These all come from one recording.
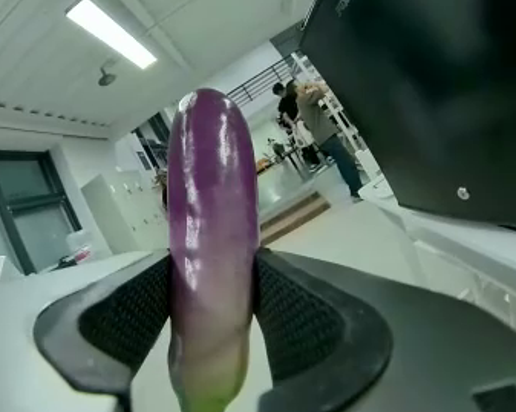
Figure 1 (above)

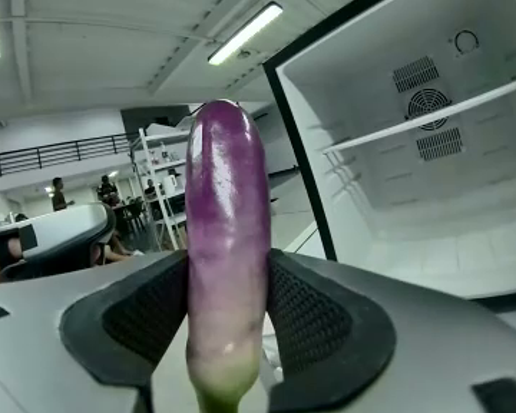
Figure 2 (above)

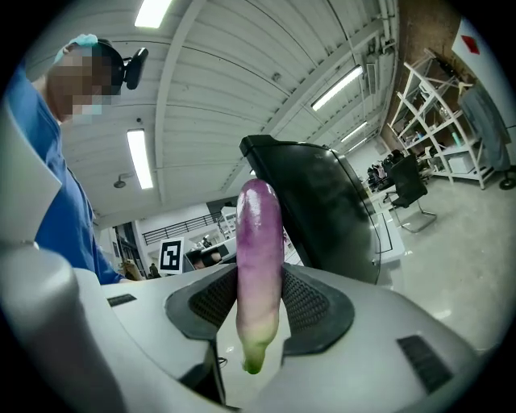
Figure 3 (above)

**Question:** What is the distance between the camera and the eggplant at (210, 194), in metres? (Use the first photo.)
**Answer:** 0.10 metres

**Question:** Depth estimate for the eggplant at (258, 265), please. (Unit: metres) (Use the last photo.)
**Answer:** 0.10 metres

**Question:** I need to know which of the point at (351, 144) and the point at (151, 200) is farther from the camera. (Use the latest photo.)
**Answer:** The point at (351, 144)

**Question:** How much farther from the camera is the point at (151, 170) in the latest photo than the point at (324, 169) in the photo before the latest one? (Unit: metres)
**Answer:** 1.42 metres

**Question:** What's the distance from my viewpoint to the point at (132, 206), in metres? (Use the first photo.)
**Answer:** 2.78 metres

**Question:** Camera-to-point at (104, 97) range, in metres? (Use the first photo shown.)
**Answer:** 2.54 metres

